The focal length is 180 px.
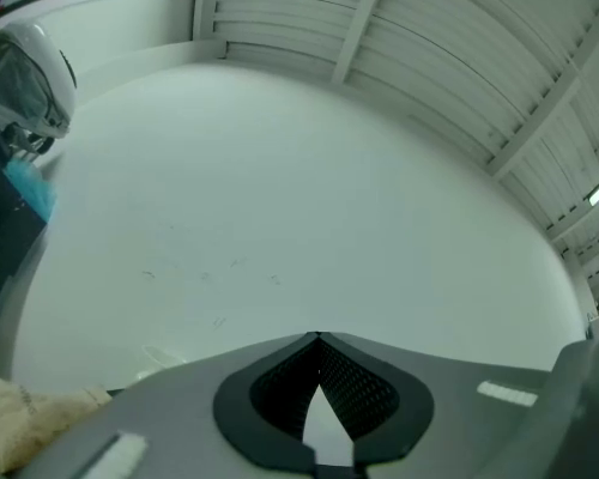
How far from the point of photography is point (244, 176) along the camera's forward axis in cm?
43.2

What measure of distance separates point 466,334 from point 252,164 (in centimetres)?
69.3

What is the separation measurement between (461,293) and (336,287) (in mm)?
363

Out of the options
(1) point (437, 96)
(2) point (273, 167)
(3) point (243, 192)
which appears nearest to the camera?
(3) point (243, 192)

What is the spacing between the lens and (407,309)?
12.29 inches

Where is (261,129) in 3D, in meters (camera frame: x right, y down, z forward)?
(-0.138, -0.384, 0.583)

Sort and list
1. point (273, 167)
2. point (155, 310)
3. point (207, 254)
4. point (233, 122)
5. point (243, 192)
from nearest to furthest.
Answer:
point (155, 310) < point (207, 254) < point (243, 192) < point (273, 167) < point (233, 122)

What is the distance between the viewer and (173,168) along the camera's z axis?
407 millimetres

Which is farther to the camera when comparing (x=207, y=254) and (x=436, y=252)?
(x=436, y=252)

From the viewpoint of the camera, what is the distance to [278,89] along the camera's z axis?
3.027 feet

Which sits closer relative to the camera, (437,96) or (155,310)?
(155,310)

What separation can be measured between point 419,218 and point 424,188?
0.212 metres

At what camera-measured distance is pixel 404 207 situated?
1.605ft

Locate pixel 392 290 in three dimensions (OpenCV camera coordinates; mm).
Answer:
(189, 104, 331)

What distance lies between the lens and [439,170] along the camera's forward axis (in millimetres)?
747

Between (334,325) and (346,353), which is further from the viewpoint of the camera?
(334,325)

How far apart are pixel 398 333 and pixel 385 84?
6.978 feet

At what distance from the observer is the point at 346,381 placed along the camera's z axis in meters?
0.073

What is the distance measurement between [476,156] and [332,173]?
81.74 inches

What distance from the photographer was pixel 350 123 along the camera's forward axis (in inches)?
31.07

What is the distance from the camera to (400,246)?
401 millimetres

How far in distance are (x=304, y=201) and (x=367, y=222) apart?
160mm

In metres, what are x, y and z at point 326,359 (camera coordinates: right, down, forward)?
(0.014, 0.070, 0.091)
